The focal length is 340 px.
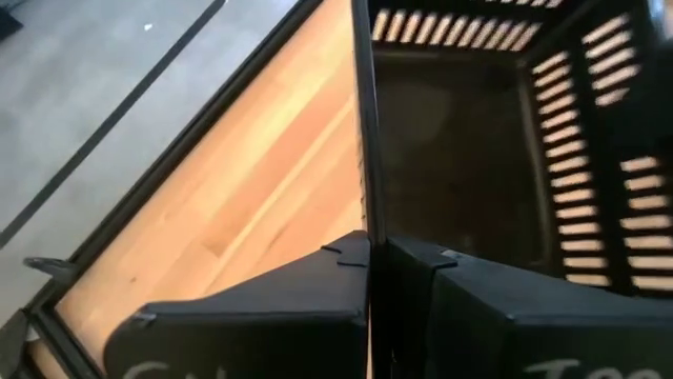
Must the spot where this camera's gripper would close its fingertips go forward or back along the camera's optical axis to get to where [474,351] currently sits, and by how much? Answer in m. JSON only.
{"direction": "back", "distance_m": 0.066}

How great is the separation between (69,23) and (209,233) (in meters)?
2.26

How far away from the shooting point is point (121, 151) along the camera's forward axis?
1620 millimetres

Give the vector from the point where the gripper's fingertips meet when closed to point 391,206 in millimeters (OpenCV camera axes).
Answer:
(24, -10, 112)

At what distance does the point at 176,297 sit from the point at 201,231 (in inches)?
3.50

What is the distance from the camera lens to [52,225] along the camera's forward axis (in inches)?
60.95

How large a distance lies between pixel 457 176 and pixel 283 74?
363 millimetres

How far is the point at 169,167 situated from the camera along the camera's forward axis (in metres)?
0.49

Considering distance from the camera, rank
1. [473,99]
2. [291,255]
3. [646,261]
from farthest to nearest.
1. [291,255]
2. [473,99]
3. [646,261]

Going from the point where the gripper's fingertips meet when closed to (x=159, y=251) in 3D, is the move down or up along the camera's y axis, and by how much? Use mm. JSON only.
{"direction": "down", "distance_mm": 60}

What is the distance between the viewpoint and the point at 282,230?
0.44 m

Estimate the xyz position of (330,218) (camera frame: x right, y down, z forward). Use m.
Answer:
(-0.011, 0.033, 0.432)

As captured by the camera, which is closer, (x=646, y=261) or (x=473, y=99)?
(x=646, y=261)

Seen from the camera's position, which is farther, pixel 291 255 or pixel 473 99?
pixel 291 255

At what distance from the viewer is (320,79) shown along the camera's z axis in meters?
0.50

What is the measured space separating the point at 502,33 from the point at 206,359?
29.8cm

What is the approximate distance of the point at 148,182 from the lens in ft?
1.56

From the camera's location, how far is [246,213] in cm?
45.4

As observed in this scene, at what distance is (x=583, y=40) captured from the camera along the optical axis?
24.1 centimetres

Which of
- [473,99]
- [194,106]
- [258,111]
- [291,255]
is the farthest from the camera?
[194,106]

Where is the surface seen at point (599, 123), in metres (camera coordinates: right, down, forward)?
(0.179, -0.047, 0.231)

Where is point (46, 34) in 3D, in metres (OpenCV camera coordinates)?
(-1.674, -0.906, 1.929)

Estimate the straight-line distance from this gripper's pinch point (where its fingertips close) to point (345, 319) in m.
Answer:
0.07

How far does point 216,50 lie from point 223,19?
0.20 metres

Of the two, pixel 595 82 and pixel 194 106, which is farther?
pixel 194 106

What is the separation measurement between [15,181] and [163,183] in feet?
5.83

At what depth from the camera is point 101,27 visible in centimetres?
189.5
